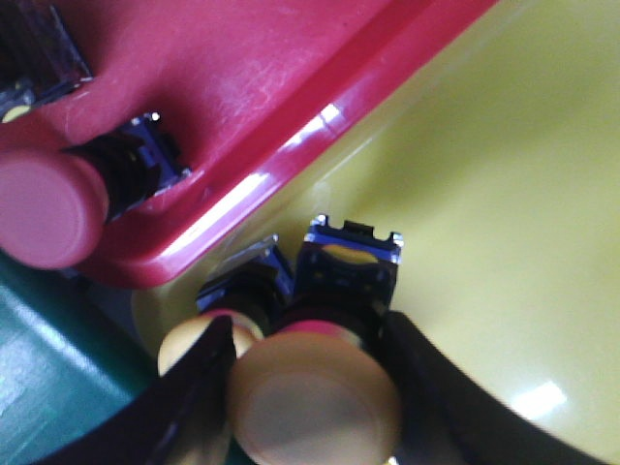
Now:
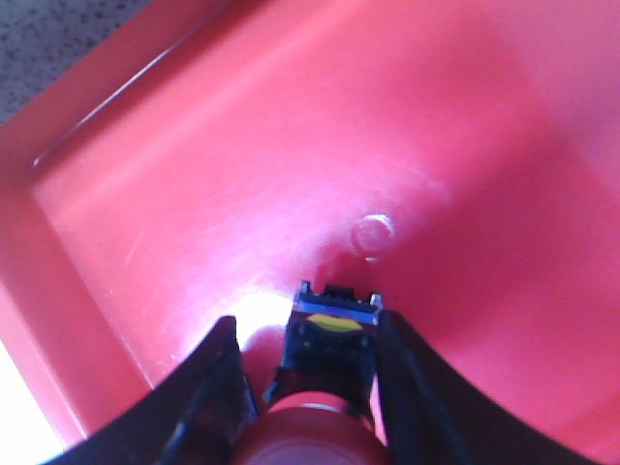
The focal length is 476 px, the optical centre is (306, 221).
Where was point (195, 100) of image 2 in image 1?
out of view
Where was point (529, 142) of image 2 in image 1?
out of view
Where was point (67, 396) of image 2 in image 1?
out of view
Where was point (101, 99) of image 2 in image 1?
out of view
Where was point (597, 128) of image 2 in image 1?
out of view
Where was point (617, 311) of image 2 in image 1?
out of view
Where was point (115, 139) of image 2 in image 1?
out of view
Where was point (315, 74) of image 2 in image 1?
out of view
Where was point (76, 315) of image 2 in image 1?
out of view
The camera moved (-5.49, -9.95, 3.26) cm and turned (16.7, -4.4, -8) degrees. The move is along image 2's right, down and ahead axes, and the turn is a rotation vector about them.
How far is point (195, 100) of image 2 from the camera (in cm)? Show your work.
Same point in image 1: out of view, so can't triangulate
Depth: about 19.3 cm
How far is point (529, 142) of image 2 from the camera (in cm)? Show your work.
Same point in image 1: out of view, so can't triangulate
Depth: about 16.7 cm
